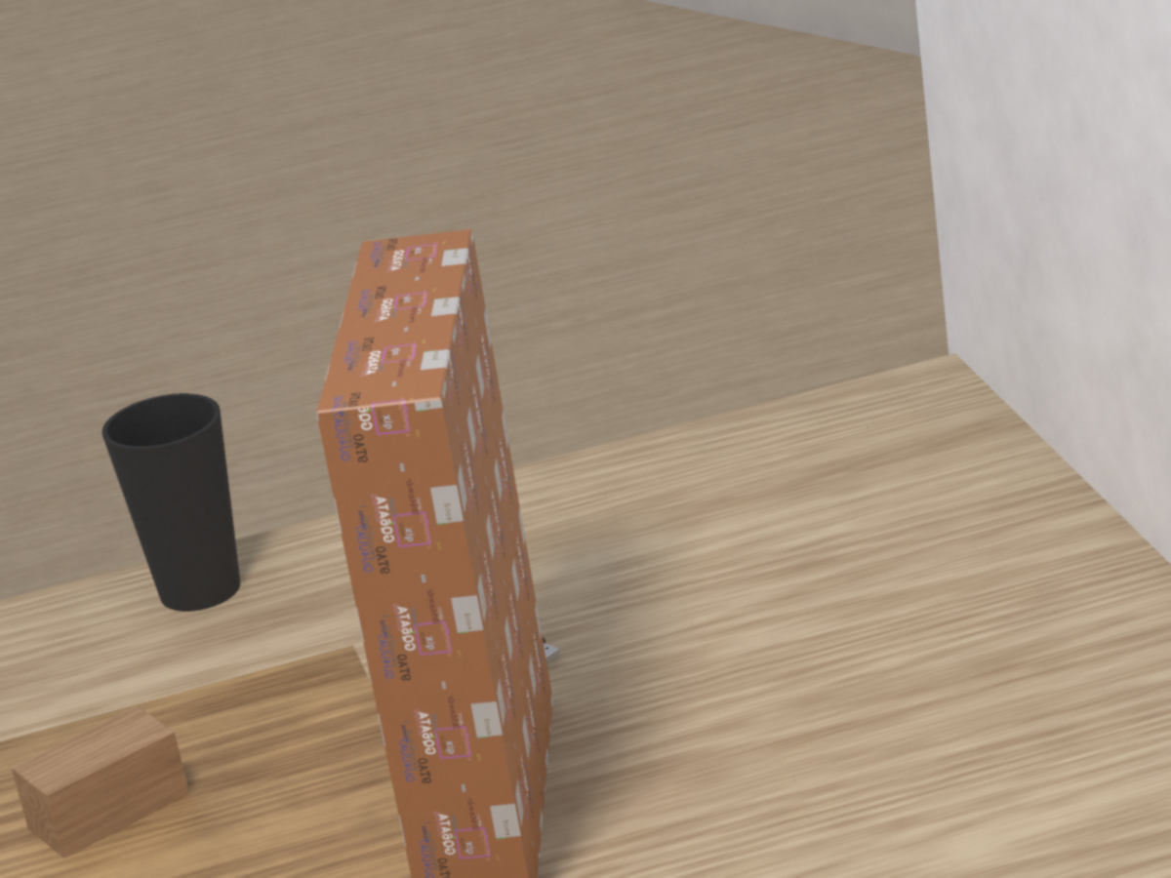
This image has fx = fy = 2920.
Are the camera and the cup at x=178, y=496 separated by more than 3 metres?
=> No.
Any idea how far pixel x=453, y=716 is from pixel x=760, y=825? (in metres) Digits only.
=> 0.18
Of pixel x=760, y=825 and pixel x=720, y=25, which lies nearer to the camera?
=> pixel x=760, y=825
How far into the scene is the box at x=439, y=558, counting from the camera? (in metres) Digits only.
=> 1.28
